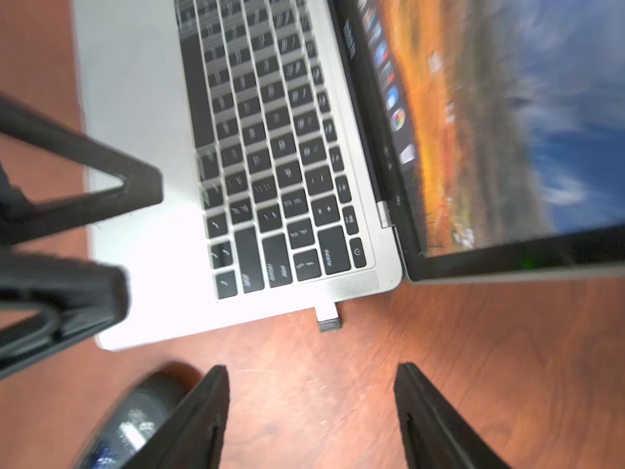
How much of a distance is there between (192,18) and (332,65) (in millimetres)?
121

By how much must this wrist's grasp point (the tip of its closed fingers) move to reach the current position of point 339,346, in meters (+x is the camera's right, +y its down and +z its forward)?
(0.014, 0.015, 0.069)

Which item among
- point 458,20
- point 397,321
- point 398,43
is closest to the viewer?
point 458,20

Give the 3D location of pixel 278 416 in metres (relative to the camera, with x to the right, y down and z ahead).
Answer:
(-0.021, 0.107, 0.168)

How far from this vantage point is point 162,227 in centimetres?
19.2

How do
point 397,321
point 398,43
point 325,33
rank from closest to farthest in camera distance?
point 398,43 < point 397,321 < point 325,33

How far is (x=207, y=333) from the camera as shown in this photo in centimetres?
18.2

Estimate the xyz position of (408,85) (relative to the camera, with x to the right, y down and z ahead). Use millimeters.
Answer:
(49, -70, 131)

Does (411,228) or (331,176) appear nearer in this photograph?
(411,228)

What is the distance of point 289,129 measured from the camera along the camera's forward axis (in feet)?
0.587

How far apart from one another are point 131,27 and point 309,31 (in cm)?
15.3

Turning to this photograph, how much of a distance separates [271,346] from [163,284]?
0.284 feet

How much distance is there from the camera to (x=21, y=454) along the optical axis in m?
0.206

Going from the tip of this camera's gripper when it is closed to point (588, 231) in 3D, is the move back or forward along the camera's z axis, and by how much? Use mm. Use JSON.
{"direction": "back", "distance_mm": 26}

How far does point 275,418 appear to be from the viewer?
0.551 feet

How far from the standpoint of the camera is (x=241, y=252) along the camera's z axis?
0.178 meters

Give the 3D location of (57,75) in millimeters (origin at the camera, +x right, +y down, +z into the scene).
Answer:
(-225, -131, 235)

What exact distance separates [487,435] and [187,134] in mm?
259

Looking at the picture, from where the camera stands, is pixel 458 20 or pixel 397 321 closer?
pixel 458 20

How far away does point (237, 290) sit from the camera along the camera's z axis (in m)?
0.175

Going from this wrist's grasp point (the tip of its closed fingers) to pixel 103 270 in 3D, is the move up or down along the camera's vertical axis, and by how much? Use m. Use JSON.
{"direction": "up", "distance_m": 0.040}

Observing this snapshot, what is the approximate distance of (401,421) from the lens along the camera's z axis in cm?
9.1

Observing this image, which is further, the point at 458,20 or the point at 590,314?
the point at 590,314

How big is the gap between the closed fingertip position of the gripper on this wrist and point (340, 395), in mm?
79

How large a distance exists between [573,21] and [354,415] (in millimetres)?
185

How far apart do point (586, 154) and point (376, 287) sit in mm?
107

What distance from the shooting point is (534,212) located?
82 mm
